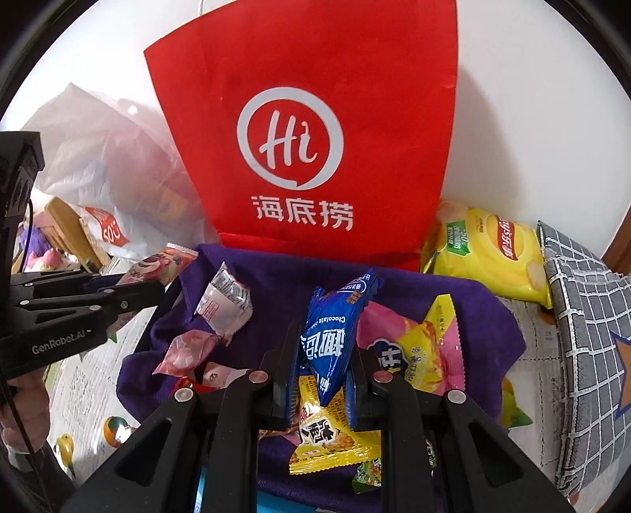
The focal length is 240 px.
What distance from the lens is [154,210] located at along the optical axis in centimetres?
22.8

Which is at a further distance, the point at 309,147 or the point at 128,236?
the point at 128,236

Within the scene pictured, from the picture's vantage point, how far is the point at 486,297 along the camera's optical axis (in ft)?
0.618

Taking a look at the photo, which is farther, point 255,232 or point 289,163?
point 255,232

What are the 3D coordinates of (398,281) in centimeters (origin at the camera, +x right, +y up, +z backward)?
(7.3, -1.2, -21.8)

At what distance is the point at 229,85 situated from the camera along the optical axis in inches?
4.92

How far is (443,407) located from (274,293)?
21.3 cm

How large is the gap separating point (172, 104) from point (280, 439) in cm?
29.0

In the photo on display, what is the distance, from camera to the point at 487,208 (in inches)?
10.49

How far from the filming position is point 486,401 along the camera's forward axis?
0.136 m

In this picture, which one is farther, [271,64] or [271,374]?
[271,64]

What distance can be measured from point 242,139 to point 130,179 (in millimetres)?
153

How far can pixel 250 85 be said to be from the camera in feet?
0.406

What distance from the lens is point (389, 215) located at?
0.587 ft

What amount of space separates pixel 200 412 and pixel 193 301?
8.37 inches

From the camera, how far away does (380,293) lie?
0.230 meters

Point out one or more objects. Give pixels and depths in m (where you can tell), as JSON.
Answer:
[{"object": "yellow chip bag", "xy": [493, 253], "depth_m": 0.212}, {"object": "white wrapped sweet", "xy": [225, 302], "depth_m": 0.227}, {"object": "yellow packet", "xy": [327, 438], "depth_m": 0.114}, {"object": "blue chocolate cookie packet", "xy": [335, 336], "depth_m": 0.086}, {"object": "grey checked pouch", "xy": [584, 336]}]

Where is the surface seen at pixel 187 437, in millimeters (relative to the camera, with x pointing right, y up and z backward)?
(-39, -49, -50)
